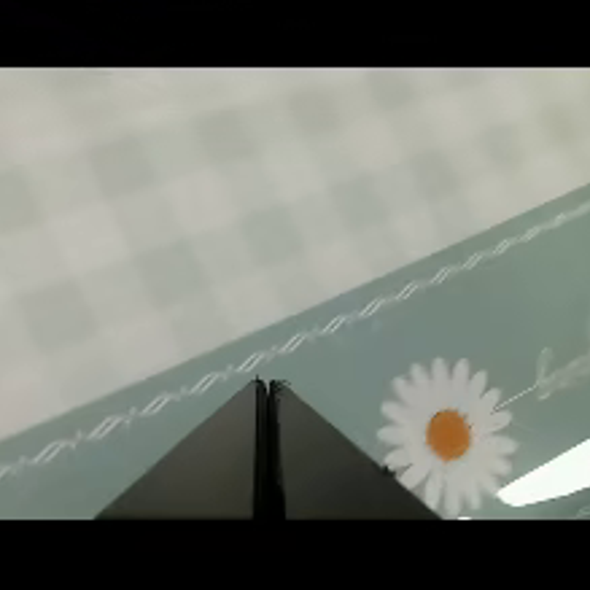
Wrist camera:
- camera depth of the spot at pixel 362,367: 474 mm
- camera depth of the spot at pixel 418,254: 510 mm
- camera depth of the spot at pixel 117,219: 415 mm
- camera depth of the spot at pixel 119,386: 401 mm
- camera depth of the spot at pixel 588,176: 593 mm
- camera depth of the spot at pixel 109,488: 389 mm
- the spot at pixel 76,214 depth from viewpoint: 405 mm
